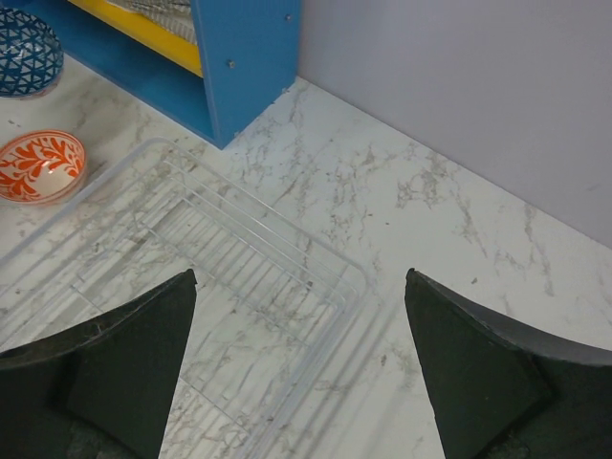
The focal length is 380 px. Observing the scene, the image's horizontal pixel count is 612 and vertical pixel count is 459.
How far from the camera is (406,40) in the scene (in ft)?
1.679

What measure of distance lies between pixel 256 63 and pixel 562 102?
0.401 meters

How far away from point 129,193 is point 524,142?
1.844ft

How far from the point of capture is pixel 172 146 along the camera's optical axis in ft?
1.894

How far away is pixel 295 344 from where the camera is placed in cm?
45.2

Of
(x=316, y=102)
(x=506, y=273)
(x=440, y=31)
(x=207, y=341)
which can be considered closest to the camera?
(x=207, y=341)

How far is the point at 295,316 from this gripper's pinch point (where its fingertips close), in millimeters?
331

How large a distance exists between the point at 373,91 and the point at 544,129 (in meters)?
0.254

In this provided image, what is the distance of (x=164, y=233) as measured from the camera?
50.7cm

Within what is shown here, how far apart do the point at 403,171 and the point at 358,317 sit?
0.251 metres

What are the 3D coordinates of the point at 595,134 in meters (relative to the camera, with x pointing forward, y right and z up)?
(0.457, 0.359, 0.119)

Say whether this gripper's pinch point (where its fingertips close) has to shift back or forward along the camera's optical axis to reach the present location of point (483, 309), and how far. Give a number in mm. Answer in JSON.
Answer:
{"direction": "back", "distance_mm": 45}

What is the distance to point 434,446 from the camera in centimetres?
41.3

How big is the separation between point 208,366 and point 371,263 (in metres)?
0.245

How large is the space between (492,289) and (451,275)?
5.8cm

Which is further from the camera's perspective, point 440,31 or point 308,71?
point 308,71

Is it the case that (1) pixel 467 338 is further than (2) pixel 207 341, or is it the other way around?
(2) pixel 207 341

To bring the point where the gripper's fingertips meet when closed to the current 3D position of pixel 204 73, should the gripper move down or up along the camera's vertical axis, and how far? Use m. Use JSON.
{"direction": "up", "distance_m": 0.214}

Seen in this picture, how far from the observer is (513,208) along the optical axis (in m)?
0.576

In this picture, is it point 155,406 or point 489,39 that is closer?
point 155,406

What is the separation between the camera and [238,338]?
1.477ft

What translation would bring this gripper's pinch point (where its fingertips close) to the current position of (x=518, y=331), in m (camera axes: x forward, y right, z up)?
(-0.061, 0.053, -0.003)

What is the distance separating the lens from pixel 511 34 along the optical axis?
0.433 m

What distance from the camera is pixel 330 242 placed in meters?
0.522

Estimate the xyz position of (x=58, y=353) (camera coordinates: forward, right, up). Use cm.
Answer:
(7.3, -4.9, -2.4)

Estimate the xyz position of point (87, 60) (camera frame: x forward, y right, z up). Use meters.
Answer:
(0.635, -0.372, 0.291)

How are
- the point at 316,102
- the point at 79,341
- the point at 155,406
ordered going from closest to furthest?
the point at 79,341
the point at 155,406
the point at 316,102
